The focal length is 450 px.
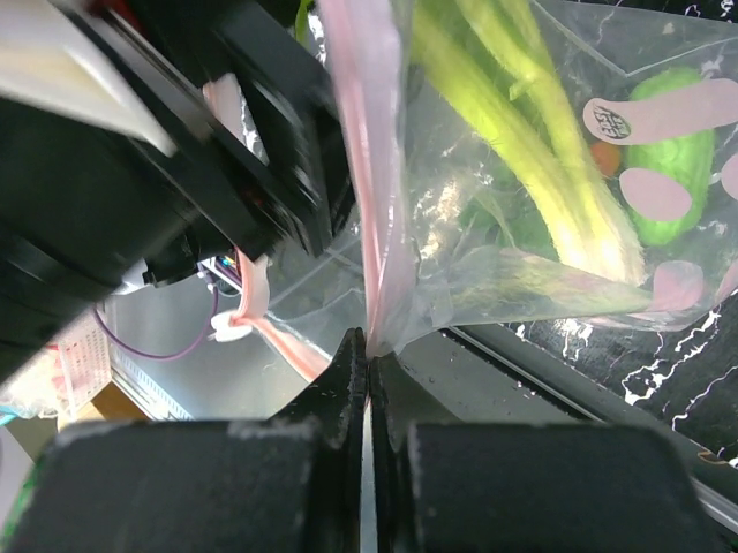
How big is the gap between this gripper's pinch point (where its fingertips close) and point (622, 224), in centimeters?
25.4

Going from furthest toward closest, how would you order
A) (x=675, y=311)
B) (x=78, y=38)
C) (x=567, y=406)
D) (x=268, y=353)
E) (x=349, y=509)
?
1. (x=268, y=353)
2. (x=567, y=406)
3. (x=675, y=311)
4. (x=78, y=38)
5. (x=349, y=509)

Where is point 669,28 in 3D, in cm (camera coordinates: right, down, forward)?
(19.2, -16.4, 29.0)

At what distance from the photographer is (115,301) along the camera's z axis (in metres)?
0.833

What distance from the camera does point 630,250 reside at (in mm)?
324

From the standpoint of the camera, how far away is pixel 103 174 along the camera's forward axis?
0.107 metres

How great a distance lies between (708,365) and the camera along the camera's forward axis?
1.125ft

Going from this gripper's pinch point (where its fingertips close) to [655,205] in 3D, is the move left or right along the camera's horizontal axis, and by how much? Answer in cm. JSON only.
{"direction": "right", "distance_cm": 19.6}

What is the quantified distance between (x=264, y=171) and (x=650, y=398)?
1.249 ft

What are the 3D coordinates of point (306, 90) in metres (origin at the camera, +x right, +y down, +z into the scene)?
(-0.014, -0.039, 0.091)

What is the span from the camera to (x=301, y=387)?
2.028ft

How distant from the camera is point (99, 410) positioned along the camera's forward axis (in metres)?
1.351

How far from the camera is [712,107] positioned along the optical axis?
0.282 meters

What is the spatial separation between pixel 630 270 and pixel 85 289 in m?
0.340

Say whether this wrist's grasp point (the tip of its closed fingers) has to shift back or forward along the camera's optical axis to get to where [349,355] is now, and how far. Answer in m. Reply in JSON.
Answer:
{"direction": "back", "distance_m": 0.030}

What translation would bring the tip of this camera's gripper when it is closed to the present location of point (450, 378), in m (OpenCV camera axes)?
(0.083, 0.083, 0.326)

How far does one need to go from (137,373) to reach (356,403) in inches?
37.01

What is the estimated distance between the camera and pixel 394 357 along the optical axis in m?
0.119

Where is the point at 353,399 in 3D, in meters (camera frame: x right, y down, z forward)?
(-0.004, 0.024, 0.091)

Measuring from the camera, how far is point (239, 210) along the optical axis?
130 mm

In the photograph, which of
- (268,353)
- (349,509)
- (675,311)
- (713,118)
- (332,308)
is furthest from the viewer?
(268,353)

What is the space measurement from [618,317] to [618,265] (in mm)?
57

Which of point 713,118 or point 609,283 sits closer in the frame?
point 713,118

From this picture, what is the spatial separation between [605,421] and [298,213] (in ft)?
1.258

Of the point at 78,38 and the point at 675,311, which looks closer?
the point at 78,38

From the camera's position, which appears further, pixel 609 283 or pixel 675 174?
pixel 609 283

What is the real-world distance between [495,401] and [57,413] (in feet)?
2.808
